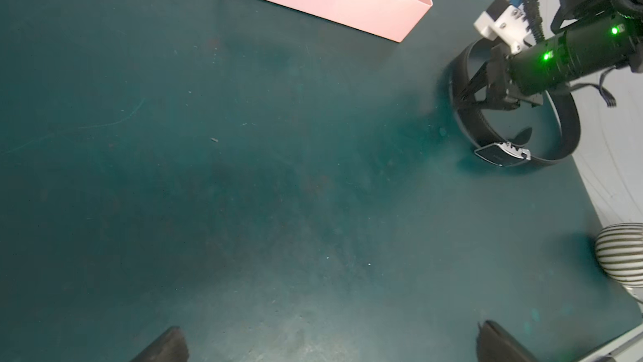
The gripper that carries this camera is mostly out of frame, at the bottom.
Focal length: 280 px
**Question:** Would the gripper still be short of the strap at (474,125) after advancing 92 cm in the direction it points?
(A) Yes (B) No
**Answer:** (B)

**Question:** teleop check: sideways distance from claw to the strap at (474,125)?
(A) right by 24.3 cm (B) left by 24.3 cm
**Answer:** (A)

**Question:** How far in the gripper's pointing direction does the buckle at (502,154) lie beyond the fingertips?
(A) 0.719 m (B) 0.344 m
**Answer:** (B)

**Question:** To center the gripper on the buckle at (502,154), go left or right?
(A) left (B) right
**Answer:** (B)

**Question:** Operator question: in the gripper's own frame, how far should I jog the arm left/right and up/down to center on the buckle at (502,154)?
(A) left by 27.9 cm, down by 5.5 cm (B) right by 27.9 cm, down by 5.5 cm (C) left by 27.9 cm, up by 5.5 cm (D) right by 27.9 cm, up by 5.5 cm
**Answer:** (B)

